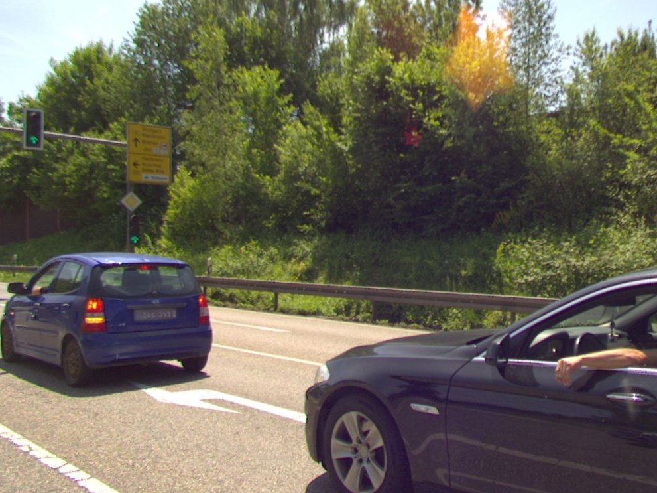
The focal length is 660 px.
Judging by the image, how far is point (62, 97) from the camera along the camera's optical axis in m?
47.5

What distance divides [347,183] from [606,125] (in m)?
8.33

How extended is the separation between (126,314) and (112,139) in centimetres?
3256

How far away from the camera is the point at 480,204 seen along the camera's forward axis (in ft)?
58.0

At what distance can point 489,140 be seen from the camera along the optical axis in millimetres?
18152

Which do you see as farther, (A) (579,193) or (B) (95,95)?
(B) (95,95)

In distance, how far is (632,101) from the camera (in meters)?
18.2

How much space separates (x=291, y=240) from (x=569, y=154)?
10779 mm

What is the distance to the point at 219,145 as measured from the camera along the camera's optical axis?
30.5m

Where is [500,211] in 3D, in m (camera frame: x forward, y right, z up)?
(17.65, 4.73, 0.91)

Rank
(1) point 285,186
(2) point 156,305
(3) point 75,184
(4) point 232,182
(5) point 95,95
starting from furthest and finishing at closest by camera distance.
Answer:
(5) point 95,95 > (3) point 75,184 > (4) point 232,182 > (1) point 285,186 > (2) point 156,305

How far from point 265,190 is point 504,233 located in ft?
36.4

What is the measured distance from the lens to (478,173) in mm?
20329

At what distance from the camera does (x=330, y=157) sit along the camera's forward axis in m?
23.3

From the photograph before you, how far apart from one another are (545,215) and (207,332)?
37.4 ft

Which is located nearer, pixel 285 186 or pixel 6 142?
pixel 285 186

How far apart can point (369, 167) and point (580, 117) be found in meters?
6.92

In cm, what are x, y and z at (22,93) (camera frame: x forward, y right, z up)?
(5363, -2289, 1127)

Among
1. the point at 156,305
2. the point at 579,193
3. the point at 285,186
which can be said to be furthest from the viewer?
the point at 285,186

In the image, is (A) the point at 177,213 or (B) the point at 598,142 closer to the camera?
(B) the point at 598,142

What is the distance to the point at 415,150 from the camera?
742 inches

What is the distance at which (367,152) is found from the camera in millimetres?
20161

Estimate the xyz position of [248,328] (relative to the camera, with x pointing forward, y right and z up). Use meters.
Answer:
(13.35, -1.51, -1.57)
